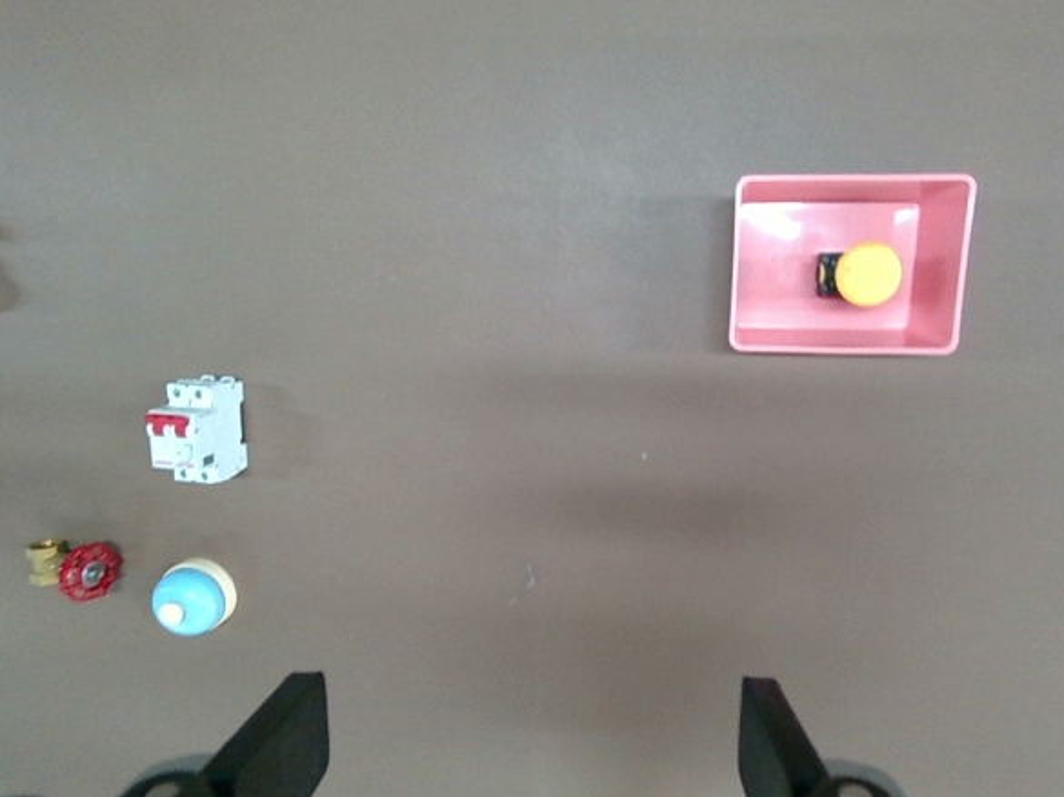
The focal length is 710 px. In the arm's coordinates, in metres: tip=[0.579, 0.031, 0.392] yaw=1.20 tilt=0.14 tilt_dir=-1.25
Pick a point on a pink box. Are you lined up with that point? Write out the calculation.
Pink box: at (793, 219)
Where the gripper would land: (620, 414)
Offset right in the image: about 0.123 m
Offset up in the image: about 0.143 m
Image right, in the arm's axes = (cos(yaw), sin(yaw)) = (cos(1.20), sin(1.20)) = (0.362, 0.932)
Image up, in the arm's axes = (-sin(yaw), cos(yaw)) = (-0.932, 0.362)
Move = offset right * image right + offset up * image up = 0.123 * (0.362, 0.932) + 0.143 * (-0.932, 0.362) = (-0.089, 0.166) m
New position = tip + move = (0.579, 0.031) + (-0.089, 0.166) = (0.490, 0.197) m
Length of the move = sqrt((-0.089)^2 + 0.166^2) = 0.188 m
Lined up (within 0.02 m)? 0.188 >= 0.02, so no
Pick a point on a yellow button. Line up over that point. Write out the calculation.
Yellow button: at (870, 264)
Where the gripper would land: (620, 414)
Offset right in the image: about 0.155 m
Offset up in the image: about 0.109 m
Image right, in the arm's axes = (cos(yaw), sin(yaw)) = (cos(1.20), sin(1.20)) = (0.362, 0.932)
Image up, in the arm's axes = (-sin(yaw), cos(yaw)) = (-0.932, 0.362)
Move = offset right * image right + offset up * image up = 0.155 * (0.362, 0.932) + 0.109 * (-0.932, 0.362) = (-0.045, 0.184) m
New position = tip + move = (0.579, 0.031) + (-0.045, 0.184) = (0.534, 0.215) m
Length of the move = sqrt((-0.045)^2 + 0.184^2) = 0.189 m
Lined up to begin with (within 0.02 m)? 0.189 >= 0.02, so no
